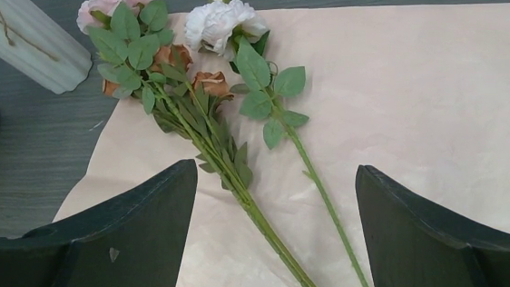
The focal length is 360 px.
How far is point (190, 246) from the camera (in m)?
0.35
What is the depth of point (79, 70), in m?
0.51
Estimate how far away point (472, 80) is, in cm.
35.8
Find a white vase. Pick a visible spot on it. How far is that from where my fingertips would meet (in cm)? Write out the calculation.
Where the fingertips would meet: at (274, 174), depth ~ 14.9 cm
White vase: at (34, 44), depth ~ 44.4 cm
Forward = object depth - fingertip depth = 44.4 - 14.9 = 29.5 cm
Right of the fingertips ~ -30.8 cm
Down from the fingertips ~ -12.7 cm
Straight-line distance = sqrt(forward**2 + right**2 + down**2) = sqrt(29.5**2 + (-30.8)**2 + (-12.7)**2) = 44.5 cm
